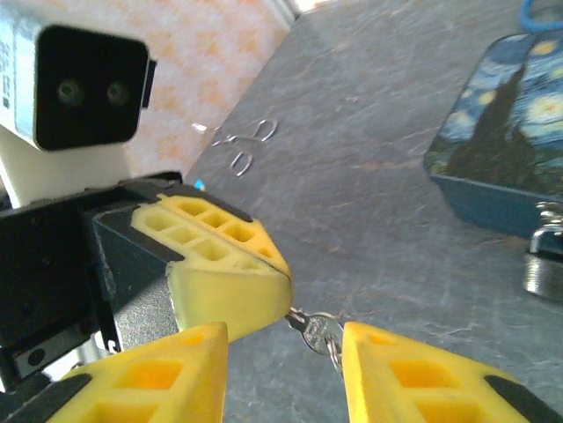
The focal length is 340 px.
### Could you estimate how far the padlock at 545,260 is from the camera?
Close to 21.0cm.

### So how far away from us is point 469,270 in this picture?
About 26.1cm.

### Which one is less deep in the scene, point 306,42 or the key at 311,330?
That's the key at 311,330.

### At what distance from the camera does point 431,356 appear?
That's 7.2cm.

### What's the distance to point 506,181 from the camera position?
Approximately 20.3cm.

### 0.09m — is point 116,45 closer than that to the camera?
No.

